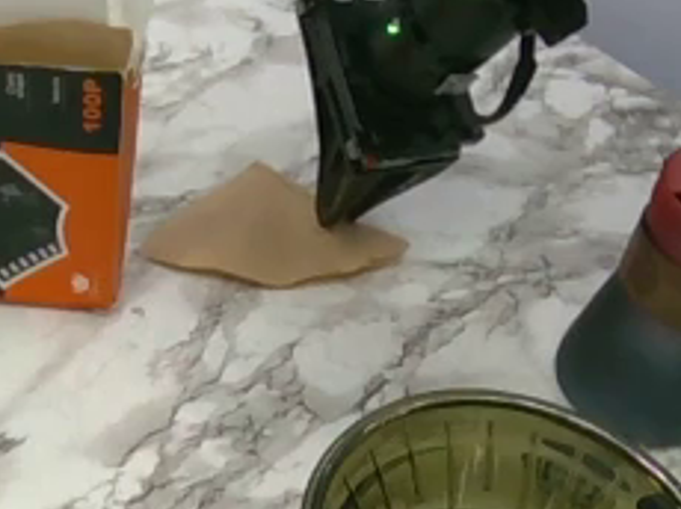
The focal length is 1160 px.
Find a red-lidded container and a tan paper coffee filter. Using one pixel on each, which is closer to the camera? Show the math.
Red-lidded container: pixel (649, 353), depth: about 55.8 cm
Tan paper coffee filter: pixel (250, 232), depth: about 65.8 cm
Depths: 55.8 < 65.8
Closer: red-lidded container
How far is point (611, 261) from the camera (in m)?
0.693
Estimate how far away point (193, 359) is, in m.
0.586
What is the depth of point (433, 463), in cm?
30.4
